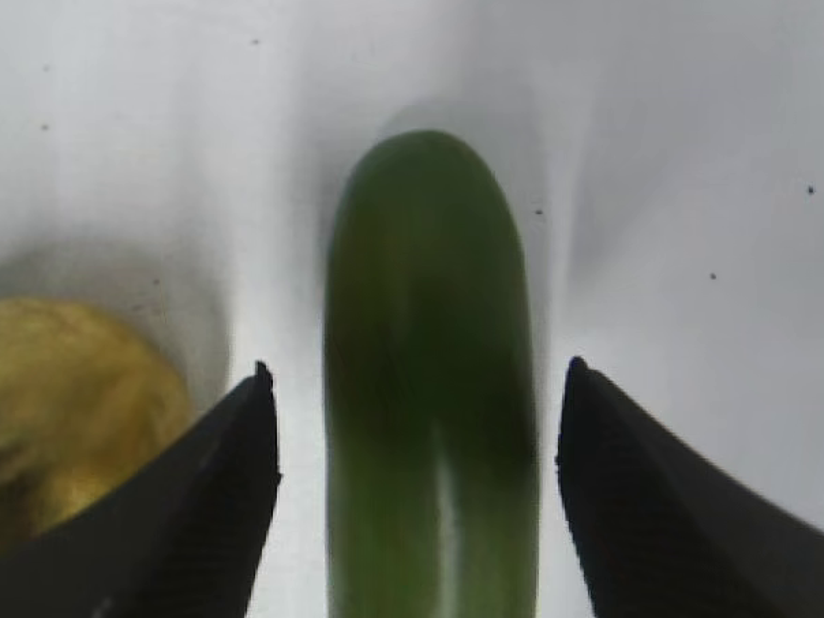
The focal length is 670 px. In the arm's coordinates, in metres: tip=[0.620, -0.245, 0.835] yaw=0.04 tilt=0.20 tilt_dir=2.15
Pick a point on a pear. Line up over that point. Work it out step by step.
Pear: pixel (67, 399)
Going straight down, the gripper lands at: (418, 417)
Error right in the picture ≈ -0.064 m
Error up in the picture ≈ 0.003 m
Picture right, in the arm's axes = (cos(yaw), sin(yaw)) = (cos(0.04), sin(0.04)) = (0.999, 0.040)
Picture up, in the arm's axes = (-sin(yaw), cos(yaw)) = (-0.040, 0.999)
Move = error right × picture right + error up × picture up = -0.064 × (0.999, 0.040) + 0.003 × (-0.040, 0.999) = (-0.064, 0.000) m
Target = tip + move = (0.620, -0.245) + (-0.064, 0.000) = (0.556, -0.245) m
Distance to move = √((-0.064)² + 0.000²) = 0.064 m
Lined up already (within 0.02 m)? 0.064 ≥ 0.02, so no
